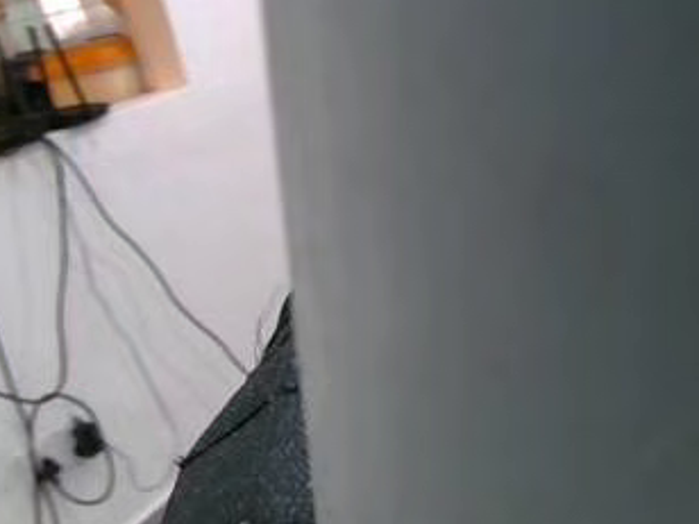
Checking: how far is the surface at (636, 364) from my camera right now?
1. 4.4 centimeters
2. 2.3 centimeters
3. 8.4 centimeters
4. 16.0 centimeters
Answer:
1. 4.4 centimeters
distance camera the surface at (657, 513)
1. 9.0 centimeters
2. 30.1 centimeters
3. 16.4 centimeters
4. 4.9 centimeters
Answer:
4. 4.9 centimeters
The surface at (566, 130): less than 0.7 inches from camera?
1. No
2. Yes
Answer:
1. No
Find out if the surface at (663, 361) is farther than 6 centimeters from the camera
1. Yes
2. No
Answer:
2. No
